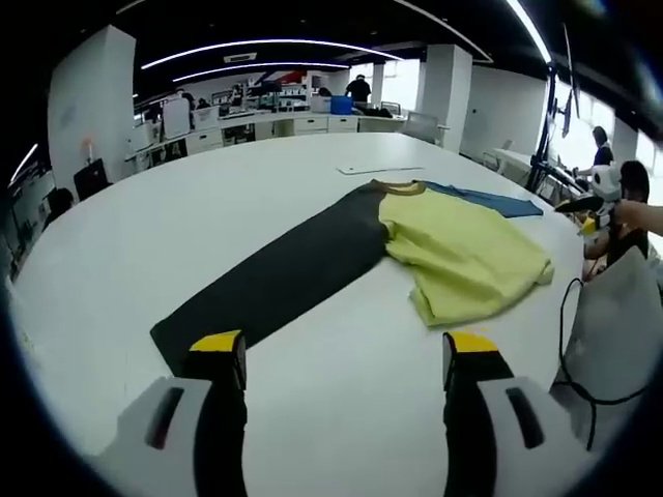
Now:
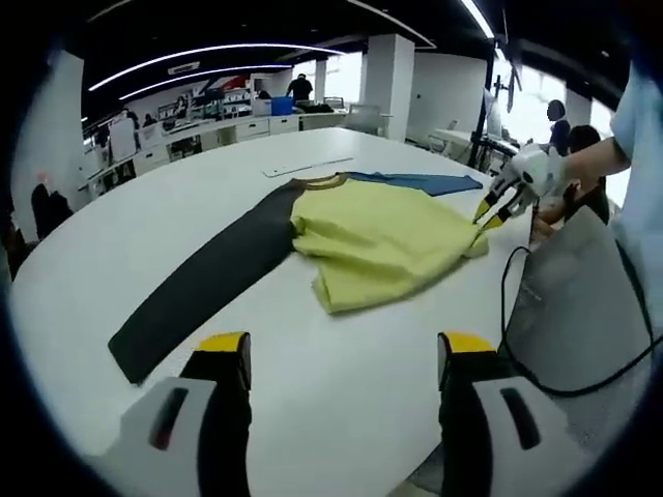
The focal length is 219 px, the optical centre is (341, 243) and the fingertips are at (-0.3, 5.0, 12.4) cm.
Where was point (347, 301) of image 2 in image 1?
[449, 316]
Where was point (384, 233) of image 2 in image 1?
[471, 250]
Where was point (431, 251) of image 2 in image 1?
[511, 273]
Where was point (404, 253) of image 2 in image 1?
[490, 272]
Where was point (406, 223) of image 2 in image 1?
[487, 242]
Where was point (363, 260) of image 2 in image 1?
[458, 275]
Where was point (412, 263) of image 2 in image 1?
[497, 284]
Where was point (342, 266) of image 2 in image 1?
[434, 278]
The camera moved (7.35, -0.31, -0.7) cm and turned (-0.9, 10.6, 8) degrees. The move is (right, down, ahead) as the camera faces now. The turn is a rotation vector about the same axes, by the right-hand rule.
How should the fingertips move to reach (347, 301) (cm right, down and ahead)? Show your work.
Same point in image 1: (449, 316)
Lens distortion: too large to triangulate
Estimated depth ≈ 22.1 cm
Right of the camera ≈ 0.7 cm
Down from the camera ≈ 6.0 cm
From the fingertips = (right, down, depth) - fingertips = (0.7, 6.0, 22.1) - (-0.3, 5.0, 12.4) = (1.0, 1.0, 9.7) cm
Would the fingertips close on that exact spot? no
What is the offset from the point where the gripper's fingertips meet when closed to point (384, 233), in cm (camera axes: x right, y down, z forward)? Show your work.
Same point in image 1: (471, 250)
Lens distortion: too large to triangulate
Estimated depth ≈ 32.3 cm
Right of the camera ≈ 6.5 cm
Down from the camera ≈ -1.5 cm
From the fingertips = (right, down, depth) - fingertips = (6.5, -1.5, 32.3) - (-0.3, 5.0, 12.4) = (6.8, -6.5, 19.9) cm
Would the fingertips close on that exact spot? no
